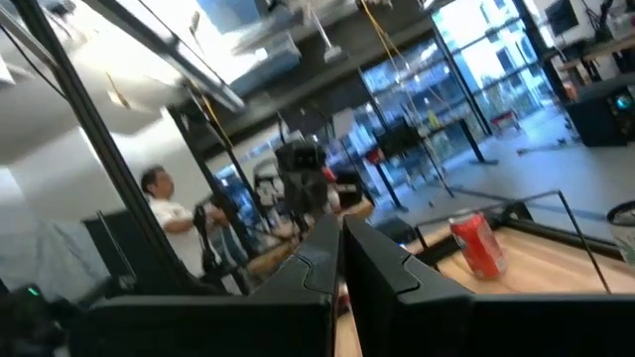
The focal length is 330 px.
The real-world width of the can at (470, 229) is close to 5.7 centimeters.
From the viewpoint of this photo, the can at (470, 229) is 49.9 centimeters away.
